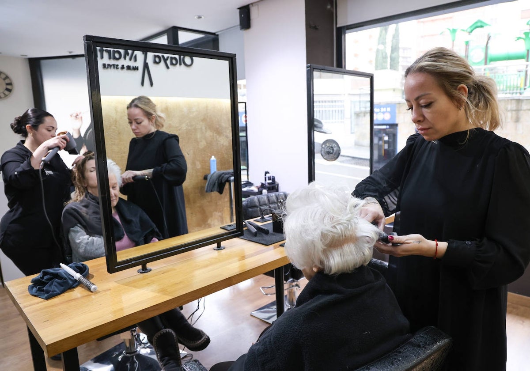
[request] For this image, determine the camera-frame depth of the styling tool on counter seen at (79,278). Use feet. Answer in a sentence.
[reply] The styling tool on counter seen at (79,278) sits about 5.9ft away.
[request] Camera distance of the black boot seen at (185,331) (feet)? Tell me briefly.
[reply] About 7.8ft.
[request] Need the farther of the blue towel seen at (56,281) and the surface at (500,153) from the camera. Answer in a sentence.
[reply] The blue towel seen at (56,281) sits farther back.
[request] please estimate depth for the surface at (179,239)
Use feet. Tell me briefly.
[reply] Somewhere near 6.6ft.
